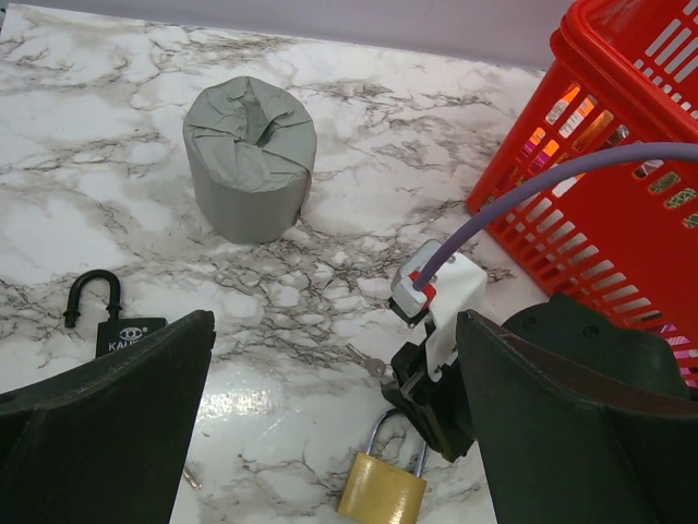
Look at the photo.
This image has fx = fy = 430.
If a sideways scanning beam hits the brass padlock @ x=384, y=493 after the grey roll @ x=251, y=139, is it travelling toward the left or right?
right
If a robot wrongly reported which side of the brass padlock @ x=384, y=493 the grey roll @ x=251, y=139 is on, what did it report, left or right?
right
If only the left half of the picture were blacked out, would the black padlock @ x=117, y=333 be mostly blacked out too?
yes
